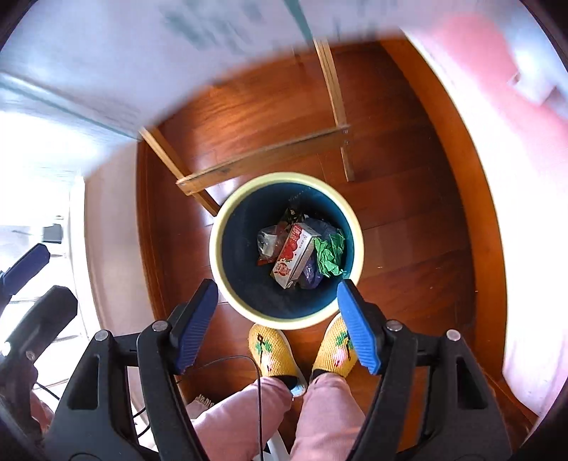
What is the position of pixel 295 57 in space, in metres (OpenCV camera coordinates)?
(0.064, -0.615, 0.644)

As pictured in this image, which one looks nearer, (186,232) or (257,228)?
(257,228)

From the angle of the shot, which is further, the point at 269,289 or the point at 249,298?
the point at 269,289

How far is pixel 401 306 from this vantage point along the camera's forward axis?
1.597 feet

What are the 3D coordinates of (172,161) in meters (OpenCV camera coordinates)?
(-0.235, -0.135, 0.428)

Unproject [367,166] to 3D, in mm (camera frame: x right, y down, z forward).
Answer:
(238, -151, 542)

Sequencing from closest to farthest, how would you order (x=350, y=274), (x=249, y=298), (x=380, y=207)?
1. (x=350, y=274)
2. (x=249, y=298)
3. (x=380, y=207)

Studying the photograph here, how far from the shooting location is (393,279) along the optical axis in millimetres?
500

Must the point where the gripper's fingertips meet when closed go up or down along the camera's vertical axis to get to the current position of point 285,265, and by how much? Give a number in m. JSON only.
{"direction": "down", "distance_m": 0.053}

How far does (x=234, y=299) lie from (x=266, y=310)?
6.3cm

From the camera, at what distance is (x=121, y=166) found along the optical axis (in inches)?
23.94

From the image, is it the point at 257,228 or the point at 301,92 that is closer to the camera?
the point at 257,228

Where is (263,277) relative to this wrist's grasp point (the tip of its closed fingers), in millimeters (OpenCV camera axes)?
(-34, 84, 338)

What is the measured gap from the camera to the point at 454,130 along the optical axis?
0.285 meters

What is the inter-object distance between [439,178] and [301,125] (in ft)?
1.431

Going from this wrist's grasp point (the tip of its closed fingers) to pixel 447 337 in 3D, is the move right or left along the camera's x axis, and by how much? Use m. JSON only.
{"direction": "right", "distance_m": 0.067}

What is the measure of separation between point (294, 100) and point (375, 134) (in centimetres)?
27.9

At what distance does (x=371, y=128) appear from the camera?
0.545 metres

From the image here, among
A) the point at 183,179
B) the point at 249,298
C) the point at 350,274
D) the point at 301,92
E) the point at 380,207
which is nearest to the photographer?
the point at 350,274

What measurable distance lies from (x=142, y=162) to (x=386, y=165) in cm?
84.2

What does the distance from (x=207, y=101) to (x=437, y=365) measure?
0.913 metres

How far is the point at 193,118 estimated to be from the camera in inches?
28.76

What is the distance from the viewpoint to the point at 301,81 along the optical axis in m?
0.627

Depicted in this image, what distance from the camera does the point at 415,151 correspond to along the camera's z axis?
1.652ft

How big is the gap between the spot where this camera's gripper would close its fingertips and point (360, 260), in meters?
0.219

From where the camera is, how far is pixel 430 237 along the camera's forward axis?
18.81 inches

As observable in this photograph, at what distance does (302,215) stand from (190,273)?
43.8 cm
